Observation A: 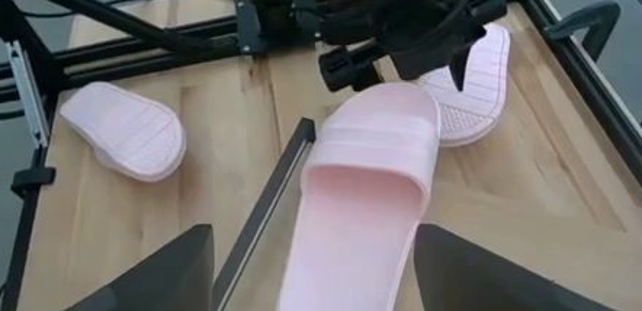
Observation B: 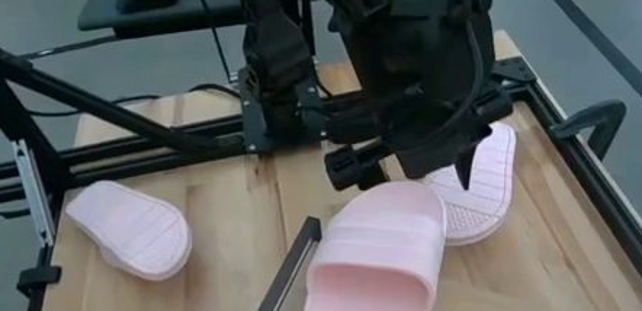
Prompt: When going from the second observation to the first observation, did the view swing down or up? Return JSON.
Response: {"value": "down"}

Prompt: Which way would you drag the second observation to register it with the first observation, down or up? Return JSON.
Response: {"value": "up"}

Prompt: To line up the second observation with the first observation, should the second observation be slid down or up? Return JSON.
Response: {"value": "up"}

